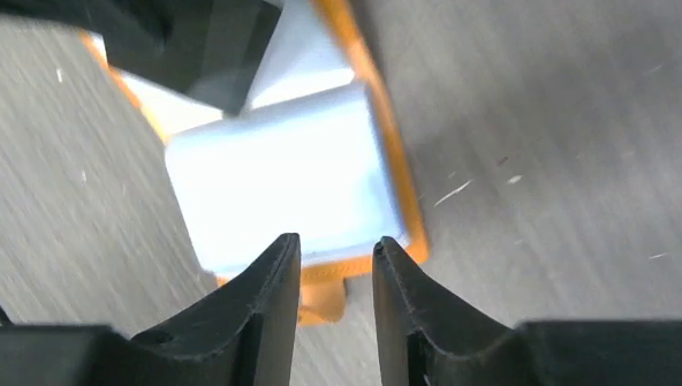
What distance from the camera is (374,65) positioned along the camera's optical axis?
0.643ft

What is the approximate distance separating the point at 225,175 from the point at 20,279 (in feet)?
0.536

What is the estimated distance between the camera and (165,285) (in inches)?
10.12

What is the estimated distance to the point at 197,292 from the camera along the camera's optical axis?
25.3cm

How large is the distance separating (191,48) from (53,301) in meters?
0.196

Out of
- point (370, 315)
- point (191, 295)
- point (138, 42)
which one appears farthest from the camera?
point (191, 295)

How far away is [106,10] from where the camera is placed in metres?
0.142

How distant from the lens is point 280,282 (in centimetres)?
10.8

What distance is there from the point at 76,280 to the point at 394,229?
0.602ft

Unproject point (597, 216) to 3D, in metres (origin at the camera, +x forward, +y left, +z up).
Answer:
(0.194, -0.100, -0.009)

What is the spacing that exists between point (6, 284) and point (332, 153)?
221 millimetres

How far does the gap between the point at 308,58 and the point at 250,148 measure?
0.043 m

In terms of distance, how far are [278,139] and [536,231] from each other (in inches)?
4.34

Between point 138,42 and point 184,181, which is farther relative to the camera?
point 184,181

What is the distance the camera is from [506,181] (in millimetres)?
198

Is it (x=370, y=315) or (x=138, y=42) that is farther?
(x=370, y=315)

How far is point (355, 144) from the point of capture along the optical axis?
7.52 inches

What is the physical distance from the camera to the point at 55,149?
0.248 m

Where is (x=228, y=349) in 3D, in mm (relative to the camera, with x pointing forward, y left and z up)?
(65, 15, -20)

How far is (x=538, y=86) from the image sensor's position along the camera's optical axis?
185mm

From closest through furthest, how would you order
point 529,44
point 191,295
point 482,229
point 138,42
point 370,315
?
1. point 138,42
2. point 529,44
3. point 482,229
4. point 370,315
5. point 191,295

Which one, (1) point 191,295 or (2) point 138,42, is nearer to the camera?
(2) point 138,42

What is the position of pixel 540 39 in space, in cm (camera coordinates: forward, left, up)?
(17.9, -7.3, 5.6)
